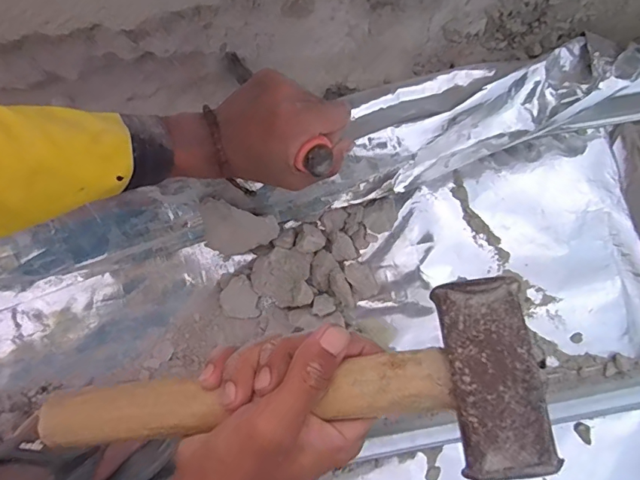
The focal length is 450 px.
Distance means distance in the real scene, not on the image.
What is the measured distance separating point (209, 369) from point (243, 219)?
24.0 cm

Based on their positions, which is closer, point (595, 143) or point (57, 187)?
point (57, 187)

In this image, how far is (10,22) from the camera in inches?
12.37

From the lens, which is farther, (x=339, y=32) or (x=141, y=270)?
(x=141, y=270)

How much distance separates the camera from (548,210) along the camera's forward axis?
0.471m

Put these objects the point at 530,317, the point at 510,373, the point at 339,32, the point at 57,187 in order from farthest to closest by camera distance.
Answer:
the point at 530,317, the point at 339,32, the point at 57,187, the point at 510,373

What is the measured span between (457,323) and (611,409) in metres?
0.377

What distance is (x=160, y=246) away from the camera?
0.503 metres

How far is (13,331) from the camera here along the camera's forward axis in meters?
0.502

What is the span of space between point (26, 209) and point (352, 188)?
0.286 m

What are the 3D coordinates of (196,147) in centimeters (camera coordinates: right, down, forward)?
(-9.3, -6.9, 34.1)

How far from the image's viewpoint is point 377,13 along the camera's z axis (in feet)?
1.414

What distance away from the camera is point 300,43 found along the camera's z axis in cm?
44.4

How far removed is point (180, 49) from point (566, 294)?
18.26 inches

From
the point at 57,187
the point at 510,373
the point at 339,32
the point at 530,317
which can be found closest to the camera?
the point at 510,373

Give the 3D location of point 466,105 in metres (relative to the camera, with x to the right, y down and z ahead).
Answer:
(0.140, -0.129, 0.434)

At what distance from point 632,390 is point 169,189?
1.688 ft

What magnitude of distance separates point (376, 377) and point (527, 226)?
0.319 m

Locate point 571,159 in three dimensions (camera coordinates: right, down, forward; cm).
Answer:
(26.9, -8.6, 48.5)

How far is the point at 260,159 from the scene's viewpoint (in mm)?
348

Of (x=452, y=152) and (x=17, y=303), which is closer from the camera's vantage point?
(x=452, y=152)

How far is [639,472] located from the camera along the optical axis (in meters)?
0.480

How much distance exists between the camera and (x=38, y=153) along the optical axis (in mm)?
291
